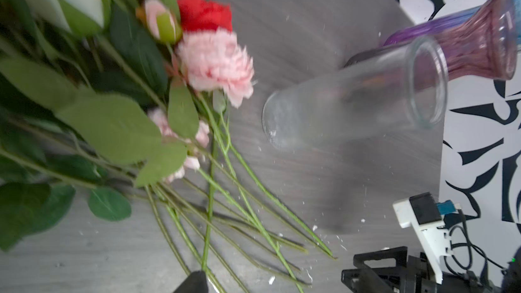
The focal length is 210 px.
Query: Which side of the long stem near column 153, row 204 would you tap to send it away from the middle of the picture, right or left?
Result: Right
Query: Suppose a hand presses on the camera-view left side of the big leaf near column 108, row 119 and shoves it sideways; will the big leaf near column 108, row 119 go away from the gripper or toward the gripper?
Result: Toward the gripper
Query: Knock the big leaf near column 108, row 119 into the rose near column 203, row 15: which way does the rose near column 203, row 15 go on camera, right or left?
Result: Right
